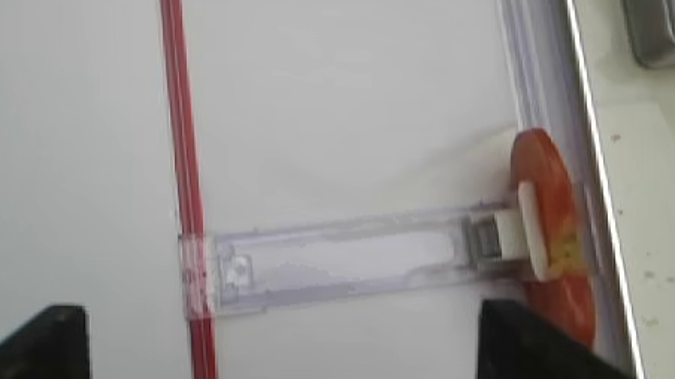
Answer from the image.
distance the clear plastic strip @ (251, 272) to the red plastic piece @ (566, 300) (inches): 5.4
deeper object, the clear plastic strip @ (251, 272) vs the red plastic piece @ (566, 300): clear plastic strip
